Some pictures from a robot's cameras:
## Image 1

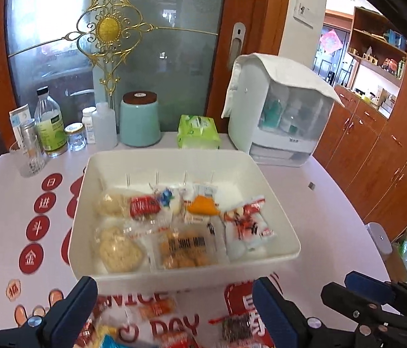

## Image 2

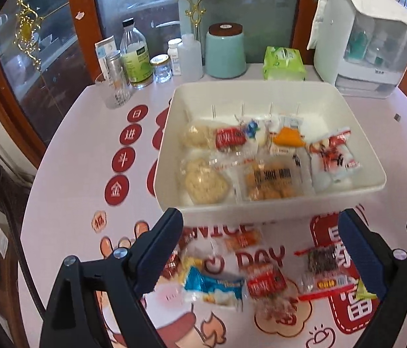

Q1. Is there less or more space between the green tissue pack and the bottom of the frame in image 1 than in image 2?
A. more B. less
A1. B. less

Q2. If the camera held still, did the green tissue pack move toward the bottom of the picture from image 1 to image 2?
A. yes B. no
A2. B. no

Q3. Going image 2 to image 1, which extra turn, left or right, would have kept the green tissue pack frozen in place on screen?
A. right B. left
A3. B. left

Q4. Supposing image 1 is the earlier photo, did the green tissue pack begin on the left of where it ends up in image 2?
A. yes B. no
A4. A. yes

